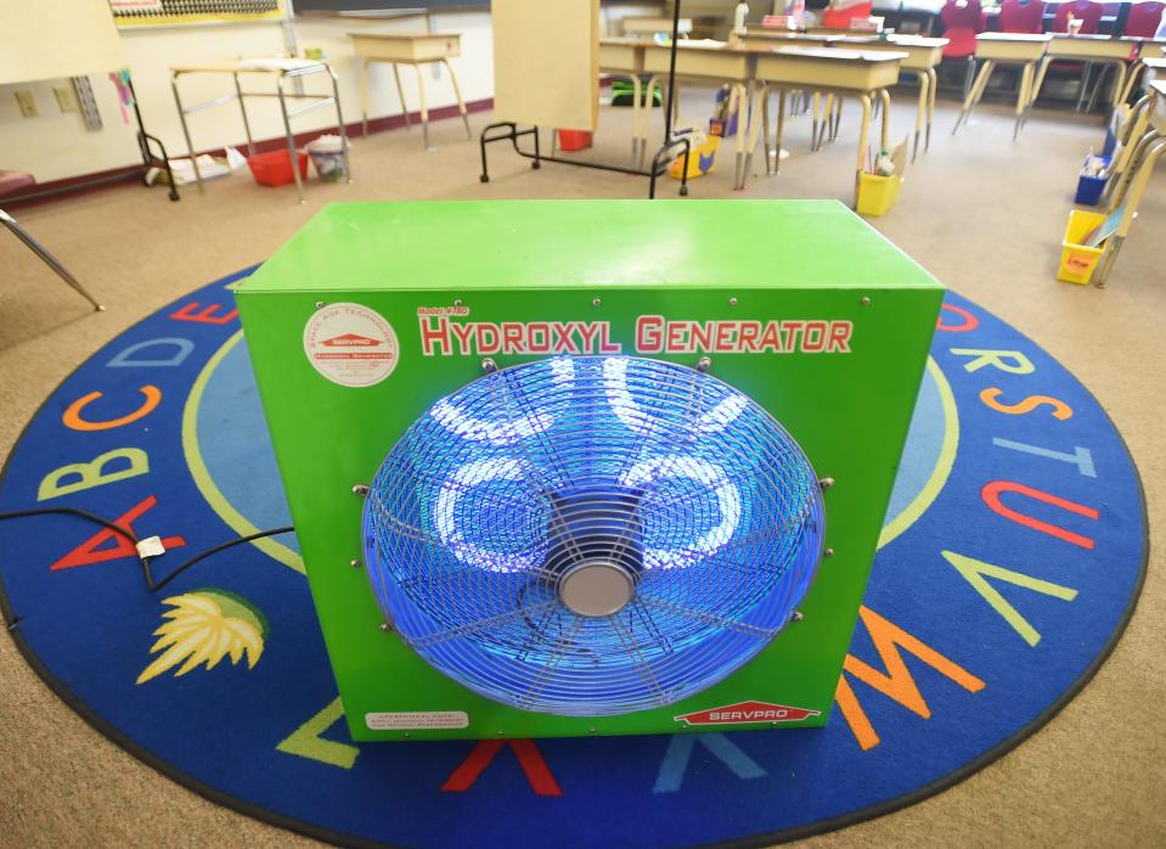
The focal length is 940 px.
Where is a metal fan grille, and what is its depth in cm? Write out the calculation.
Pixel: (593, 532)
Opposite edges: (367, 546), (823, 521)
Apparent size = √((823 − 367)² + (546 − 521)²) = 457 px
Actual size ≈ 52.0 cm
Depth = focal length × actual size / apparent size = 940 × 52.0 / 457 = 107.0 cm
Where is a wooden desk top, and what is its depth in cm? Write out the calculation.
Pixel: (251, 66)
Opposite edges: (170, 68), (326, 65)
Apparent size = √((326 − 170)² + (68 − 65)²) = 156 px
Actual size ≈ 51.0 cm
Depth = focal length × actual size / apparent size = 940 × 51.0 / 156 = 307.3 cm
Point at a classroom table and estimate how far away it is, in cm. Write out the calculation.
Pixel: (280, 93)
Opposite edges: (170, 88), (338, 107)
Apparent size = √((338 − 170)² + (107 − 88)²) = 169 px
Actual size ≈ 55.5 cm
Depth = focal length × actual size / apparent size = 940 × 55.5 / 169 = 308.7 cm
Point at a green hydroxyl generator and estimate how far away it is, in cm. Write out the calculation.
Pixel: (587, 454)
Opposite edges: (281, 468), (903, 439)
Apparent size = √((903 − 281)² + (468 − 439)²) = 623 px
Actual size ≈ 70.1 cm
Depth = focal length × actual size / apparent size = 940 × 70.1 / 623 = 105.8 cm
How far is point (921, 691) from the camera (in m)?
1.359
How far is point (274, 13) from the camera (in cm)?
370.9
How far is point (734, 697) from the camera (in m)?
1.241
